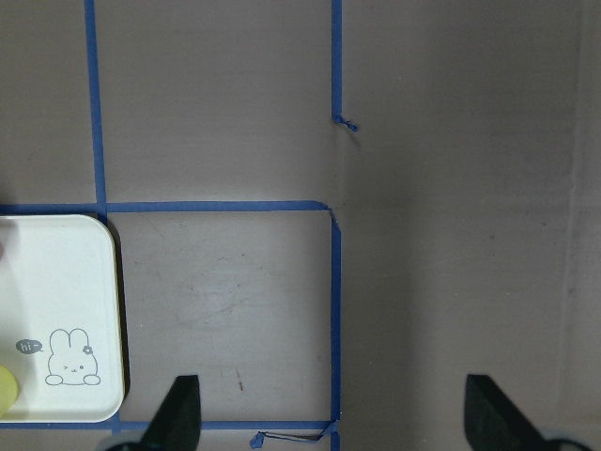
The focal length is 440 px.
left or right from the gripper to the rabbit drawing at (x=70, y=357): Left.
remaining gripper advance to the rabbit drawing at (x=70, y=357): 292 millimetres.
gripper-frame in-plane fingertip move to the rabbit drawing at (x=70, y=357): 263 millimetres left and 116 millimetres down.
